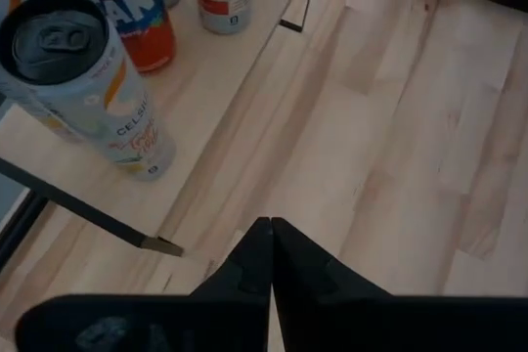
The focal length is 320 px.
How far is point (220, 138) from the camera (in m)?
0.464
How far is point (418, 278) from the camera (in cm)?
40.7
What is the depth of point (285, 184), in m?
0.444
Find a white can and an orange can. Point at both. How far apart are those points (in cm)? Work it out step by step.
White can: pixel (223, 16), depth ≈ 31.1 cm
Orange can: pixel (138, 16), depth ≈ 25.2 cm
Offset in the image plane ≈ 7.1 cm
Depth offset = 31.1 - 25.2 = 5.9 cm
Distance = √(offset in the image plane² + depth offset²) = √(7.1² + 5.9²) = 9.2 cm
